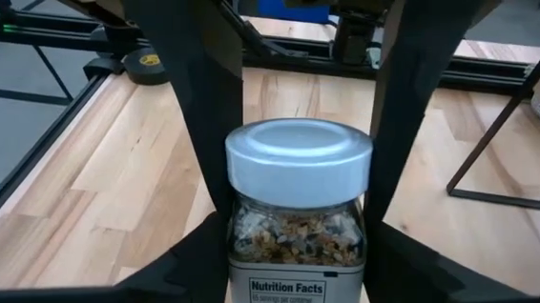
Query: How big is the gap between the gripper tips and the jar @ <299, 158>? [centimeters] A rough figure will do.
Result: Distance is 4 cm.
